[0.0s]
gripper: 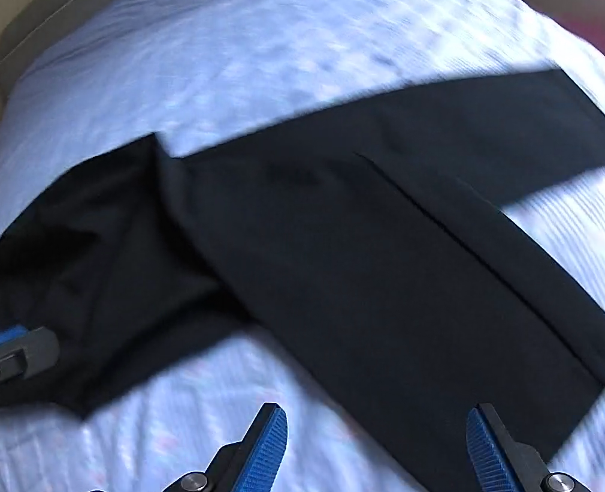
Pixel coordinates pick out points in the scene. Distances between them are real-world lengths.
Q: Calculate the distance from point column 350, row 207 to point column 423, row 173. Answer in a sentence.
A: Point column 350, row 207 and point column 423, row 173 are 75 millimetres apart.
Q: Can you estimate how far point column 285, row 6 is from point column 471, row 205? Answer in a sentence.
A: The distance from point column 471, row 205 to point column 285, row 6 is 627 millimetres.
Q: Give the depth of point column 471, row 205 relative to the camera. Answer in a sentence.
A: Point column 471, row 205 sits 291 millimetres from the camera.
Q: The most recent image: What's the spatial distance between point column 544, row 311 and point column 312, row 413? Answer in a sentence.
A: Measured in 3D, the distance from point column 544, row 311 to point column 312, row 413 is 188 millimetres.
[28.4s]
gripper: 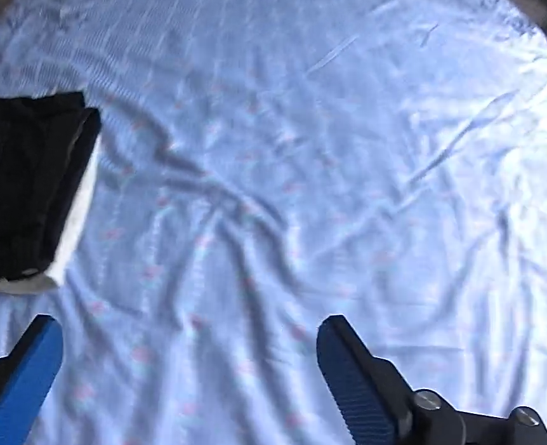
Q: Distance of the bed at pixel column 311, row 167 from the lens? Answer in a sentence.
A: The depth at the bed at pixel column 311, row 167 is 490 millimetres.
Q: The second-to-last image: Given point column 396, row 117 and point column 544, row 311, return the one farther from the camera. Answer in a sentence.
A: In terms of distance to the camera, between point column 396, row 117 and point column 544, row 311 the larger belongs to point column 396, row 117.
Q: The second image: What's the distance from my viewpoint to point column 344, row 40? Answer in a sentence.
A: Point column 344, row 40 lies at roughly 677 millimetres from the camera.
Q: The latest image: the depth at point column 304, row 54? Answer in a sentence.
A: Point column 304, row 54 lies at roughly 628 millimetres from the camera.
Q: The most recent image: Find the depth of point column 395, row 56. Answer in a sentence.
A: Seen from the camera, point column 395, row 56 lies at a depth of 674 millimetres.
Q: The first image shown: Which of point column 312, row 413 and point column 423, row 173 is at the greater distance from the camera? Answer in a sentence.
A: In terms of distance to the camera, between point column 312, row 413 and point column 423, row 173 the larger belongs to point column 423, row 173.
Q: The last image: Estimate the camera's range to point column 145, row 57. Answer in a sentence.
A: Looking through the camera, point column 145, row 57 is about 581 millimetres away.
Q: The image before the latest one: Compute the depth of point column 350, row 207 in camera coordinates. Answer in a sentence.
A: Measured from the camera, point column 350, row 207 is 320 millimetres away.
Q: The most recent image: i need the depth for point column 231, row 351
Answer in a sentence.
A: Along the camera's viewing axis, point column 231, row 351 is 361 millimetres out.
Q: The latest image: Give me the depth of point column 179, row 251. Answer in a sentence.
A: As far as I can tell, point column 179, row 251 is 401 millimetres from the camera.
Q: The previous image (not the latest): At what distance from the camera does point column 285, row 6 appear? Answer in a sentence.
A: The camera sees point column 285, row 6 at a depth of 659 millimetres.
